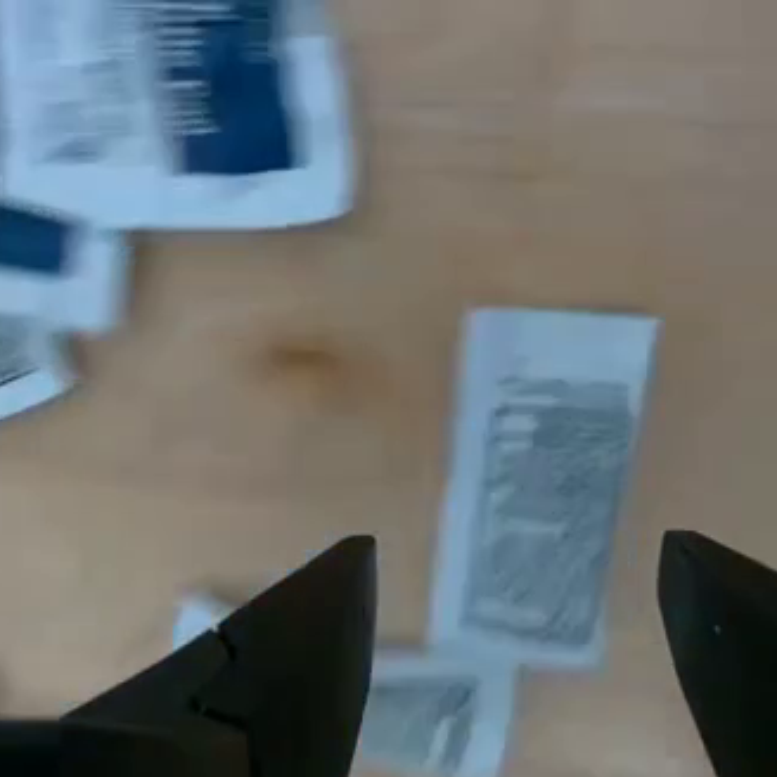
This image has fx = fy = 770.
Operator: What's the move from fingertips to the grey-printed sachet at 538,482, per gripper axis? Answer in inches. Answer in a sentence.
Robot: Move the gripper 0.2 inches to the right, 0.2 inches up and 0.7 inches forward.
